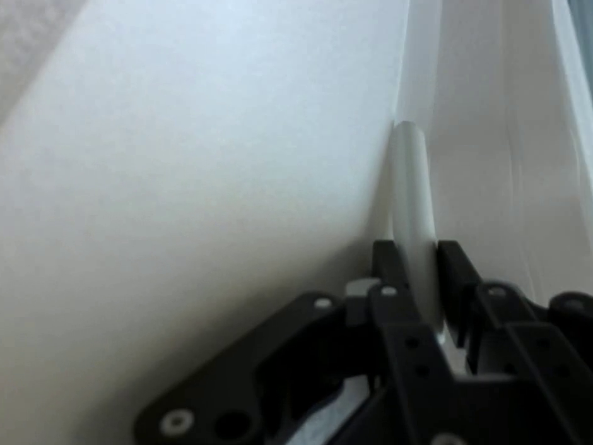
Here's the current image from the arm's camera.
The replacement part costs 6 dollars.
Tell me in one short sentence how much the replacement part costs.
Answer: The replacement part costs 6 dollars.
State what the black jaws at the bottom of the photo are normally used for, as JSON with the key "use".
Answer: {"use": "gripping and holding objects"}
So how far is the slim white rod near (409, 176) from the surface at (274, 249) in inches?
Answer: approx. 2.5 in
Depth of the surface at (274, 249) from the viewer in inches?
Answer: approx. 5.4 in
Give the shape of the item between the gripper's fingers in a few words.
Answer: Long, thin cylinder with a rounded end
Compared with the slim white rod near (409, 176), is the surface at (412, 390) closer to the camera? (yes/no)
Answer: yes
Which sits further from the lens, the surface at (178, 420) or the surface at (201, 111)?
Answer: the surface at (201, 111)
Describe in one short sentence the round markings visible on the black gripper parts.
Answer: The black parts are dotted with small round screw heads and holes.
